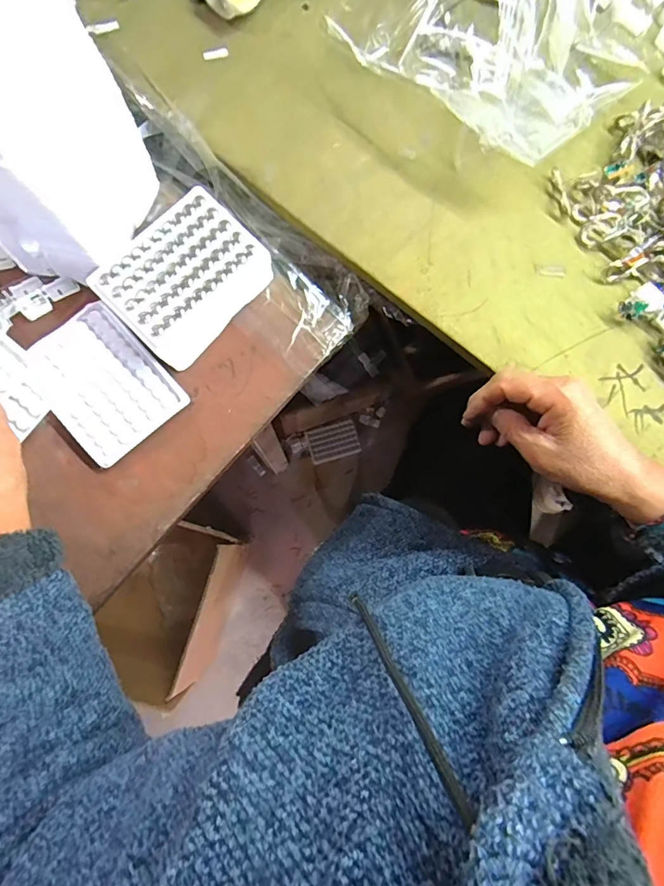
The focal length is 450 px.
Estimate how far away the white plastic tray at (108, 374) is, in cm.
40.3
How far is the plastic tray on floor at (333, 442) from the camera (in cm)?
112.1
